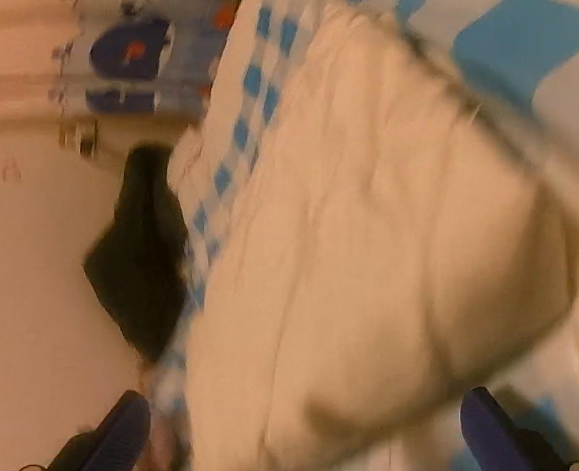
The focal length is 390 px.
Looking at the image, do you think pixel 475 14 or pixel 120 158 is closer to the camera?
pixel 475 14

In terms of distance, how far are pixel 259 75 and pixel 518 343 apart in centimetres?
61.2

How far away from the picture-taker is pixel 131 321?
99.3 cm

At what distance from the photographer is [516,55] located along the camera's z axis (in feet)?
0.341

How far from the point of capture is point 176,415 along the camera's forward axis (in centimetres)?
67.2

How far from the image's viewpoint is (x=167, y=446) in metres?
0.596

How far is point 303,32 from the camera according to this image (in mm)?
439

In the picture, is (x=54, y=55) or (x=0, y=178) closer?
(x=54, y=55)

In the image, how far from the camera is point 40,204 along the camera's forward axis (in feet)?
4.291

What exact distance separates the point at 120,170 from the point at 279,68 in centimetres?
98.5

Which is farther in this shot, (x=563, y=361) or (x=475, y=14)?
(x=475, y=14)

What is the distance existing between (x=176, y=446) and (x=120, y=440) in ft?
2.115

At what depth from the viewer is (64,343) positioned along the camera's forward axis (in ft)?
3.271

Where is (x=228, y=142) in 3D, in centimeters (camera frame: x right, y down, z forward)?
(-12.1, -18.5, 74.6)

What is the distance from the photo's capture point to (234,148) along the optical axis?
72.9cm

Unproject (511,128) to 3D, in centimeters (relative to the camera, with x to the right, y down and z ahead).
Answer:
(7.2, -3.8, 11.0)

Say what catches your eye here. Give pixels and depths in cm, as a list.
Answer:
- black garment (142,256): 98.6 cm

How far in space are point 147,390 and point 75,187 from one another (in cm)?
86.2
